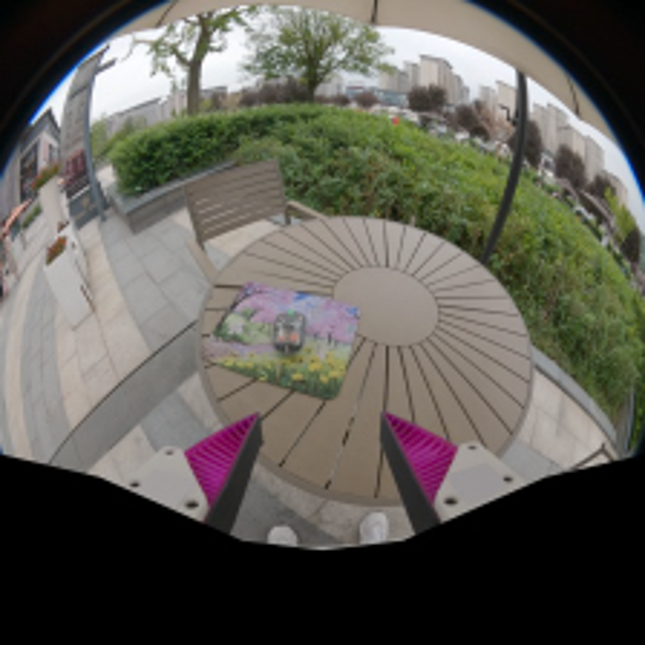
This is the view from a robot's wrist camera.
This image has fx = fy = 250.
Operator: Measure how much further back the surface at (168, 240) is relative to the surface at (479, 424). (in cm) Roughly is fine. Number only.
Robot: 175
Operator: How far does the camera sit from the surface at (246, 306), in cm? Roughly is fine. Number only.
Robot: 52
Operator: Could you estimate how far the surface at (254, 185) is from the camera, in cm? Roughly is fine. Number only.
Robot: 106
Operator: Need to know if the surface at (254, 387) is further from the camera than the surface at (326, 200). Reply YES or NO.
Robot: NO
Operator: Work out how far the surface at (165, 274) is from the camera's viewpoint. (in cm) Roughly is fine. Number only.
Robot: 177
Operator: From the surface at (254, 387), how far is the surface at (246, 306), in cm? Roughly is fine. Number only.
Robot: 19
